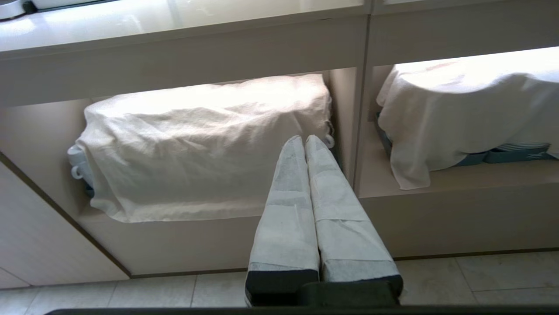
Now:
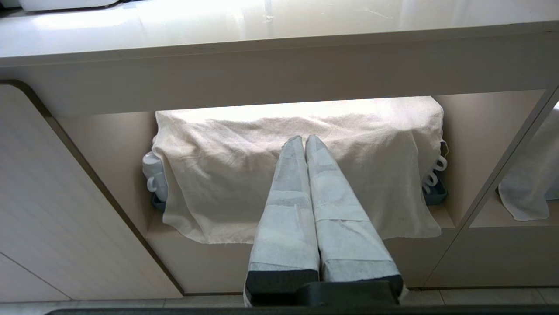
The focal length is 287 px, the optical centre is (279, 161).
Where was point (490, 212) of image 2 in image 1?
[378, 183]
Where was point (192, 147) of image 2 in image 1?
[112, 138]
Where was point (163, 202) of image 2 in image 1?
[92, 188]
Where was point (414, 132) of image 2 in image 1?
[295, 113]
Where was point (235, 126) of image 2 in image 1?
[148, 118]
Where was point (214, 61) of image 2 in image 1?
[69, 60]
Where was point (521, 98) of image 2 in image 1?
[349, 76]
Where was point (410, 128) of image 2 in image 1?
[291, 110]
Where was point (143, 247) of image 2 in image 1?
[76, 229]
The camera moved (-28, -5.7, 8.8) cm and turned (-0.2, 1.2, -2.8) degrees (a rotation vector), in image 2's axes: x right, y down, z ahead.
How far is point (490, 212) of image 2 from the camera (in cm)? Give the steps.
Same point in image 1: (378, 183)
Lens distortion: small
With the camera's turn undone = (378, 183) rotated by (0.2, -1.2, 2.8) degrees = (370, 186)
Shift in x = 370 − 490 = -120 px
Pixels from centre = 370 − 279 = 91 px
Depth = (focal length × move right − pixels from centre × move ahead) / shift = (287 × (-28) − 91 × 8.8) / (-120) = (-8036 − 800.8) / (-120) = -8836.8 / (-120) = 73.6 cm
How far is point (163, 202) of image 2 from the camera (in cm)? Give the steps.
Same point in image 1: (92, 188)
Lens distortion: small
With the camera's turn undone = (92, 188) rotated by (0.2, -1.2, 2.8) degrees = (82, 178)
Shift in x = 82 − 163 = -81 px
Pixels from centre = 82 − 279 = -197 px
Depth = (focal length × move right − pixels from centre × move ahead) / shift = (287 × (-28) − (-197) × 8.8) / (-81) = (-8036 − (-1733.6)) / (-81) = -6302.4 / (-81) = 77.8 cm
